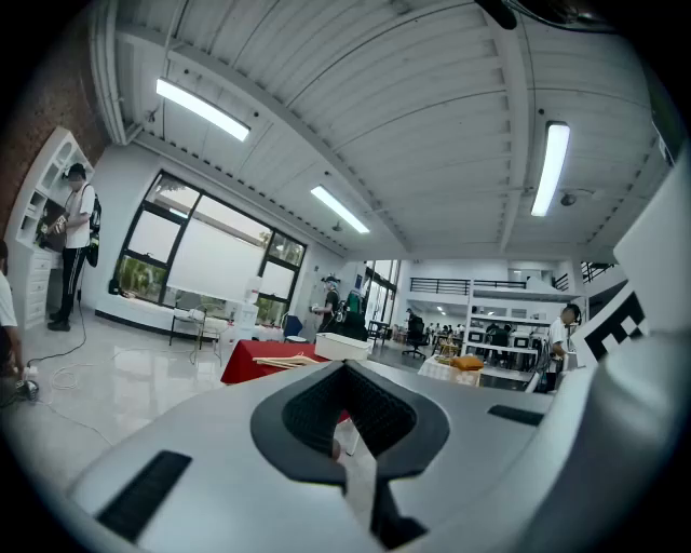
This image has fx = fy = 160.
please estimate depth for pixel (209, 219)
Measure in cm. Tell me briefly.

The distance from the camera to pixel (209, 219) is 253.7 cm.

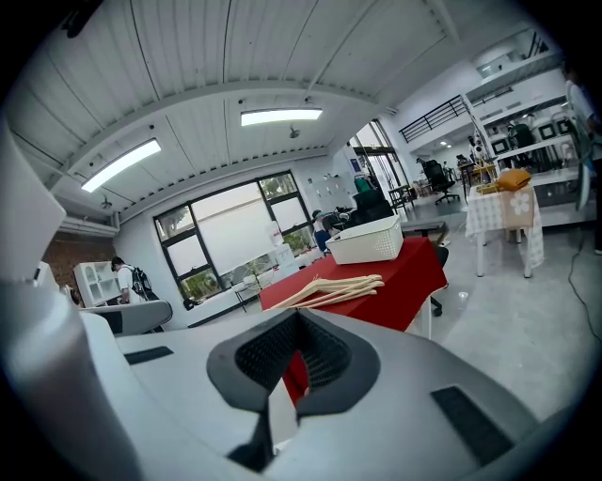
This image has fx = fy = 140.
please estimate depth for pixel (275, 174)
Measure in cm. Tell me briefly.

The distance from the camera to pixel (275, 174) is 357.8 cm.

